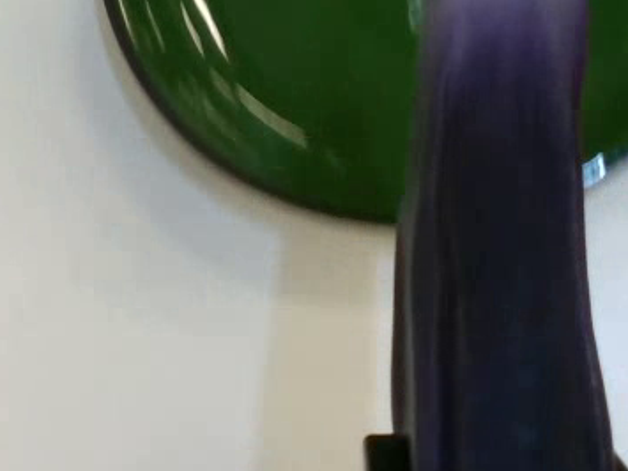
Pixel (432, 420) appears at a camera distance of 149 mm.
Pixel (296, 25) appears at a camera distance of 393 mm.
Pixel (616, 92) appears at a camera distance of 370 mm.
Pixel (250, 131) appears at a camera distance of 378 mm.
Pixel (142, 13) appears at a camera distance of 386 mm.
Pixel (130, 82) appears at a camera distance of 402 mm.
